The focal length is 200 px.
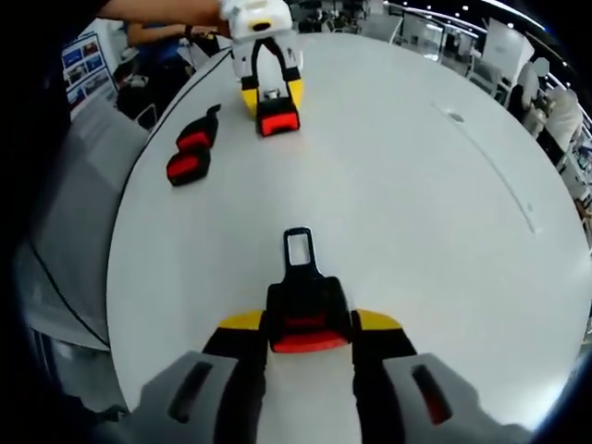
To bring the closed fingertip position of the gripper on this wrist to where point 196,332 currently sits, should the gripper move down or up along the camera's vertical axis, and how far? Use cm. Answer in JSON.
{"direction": "down", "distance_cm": 2.4}

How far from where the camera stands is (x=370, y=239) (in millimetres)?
152

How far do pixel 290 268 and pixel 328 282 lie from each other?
1.16 inches

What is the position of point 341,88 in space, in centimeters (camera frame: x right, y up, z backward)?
(7.1, 25.6, -29.0)

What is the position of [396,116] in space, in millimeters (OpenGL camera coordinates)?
(141, 168, -237)

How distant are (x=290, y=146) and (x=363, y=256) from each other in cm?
14.7

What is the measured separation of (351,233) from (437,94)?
44.6 centimetres

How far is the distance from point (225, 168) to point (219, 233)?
84 mm

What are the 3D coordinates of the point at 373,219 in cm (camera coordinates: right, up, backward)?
(6.0, 0.6, -16.0)

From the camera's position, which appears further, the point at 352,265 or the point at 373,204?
the point at 373,204

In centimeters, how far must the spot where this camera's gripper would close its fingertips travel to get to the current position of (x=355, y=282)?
4.2

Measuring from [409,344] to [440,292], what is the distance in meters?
0.088

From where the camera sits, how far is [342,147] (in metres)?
0.204

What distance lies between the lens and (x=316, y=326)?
9.6cm

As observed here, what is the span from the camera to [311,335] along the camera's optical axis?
0.094 metres

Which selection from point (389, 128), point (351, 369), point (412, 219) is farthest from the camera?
point (389, 128)

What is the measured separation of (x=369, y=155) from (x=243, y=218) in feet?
0.482

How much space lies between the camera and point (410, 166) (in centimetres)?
18.6

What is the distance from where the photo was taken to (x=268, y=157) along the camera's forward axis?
0.206m

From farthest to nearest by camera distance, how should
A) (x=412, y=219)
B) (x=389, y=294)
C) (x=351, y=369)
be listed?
(x=412, y=219) → (x=389, y=294) → (x=351, y=369)

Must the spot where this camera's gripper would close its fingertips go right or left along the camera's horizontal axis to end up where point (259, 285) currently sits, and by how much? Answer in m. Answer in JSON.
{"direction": "left", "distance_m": 0.037}

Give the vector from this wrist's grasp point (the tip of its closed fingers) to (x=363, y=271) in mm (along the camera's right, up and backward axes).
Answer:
(42, 28, -15)

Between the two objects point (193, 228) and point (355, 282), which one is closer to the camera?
point (355, 282)

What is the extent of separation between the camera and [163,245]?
0.543 ft

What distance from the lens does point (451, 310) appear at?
11.5cm

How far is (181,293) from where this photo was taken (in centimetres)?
14.1

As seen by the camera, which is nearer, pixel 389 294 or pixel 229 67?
pixel 389 294
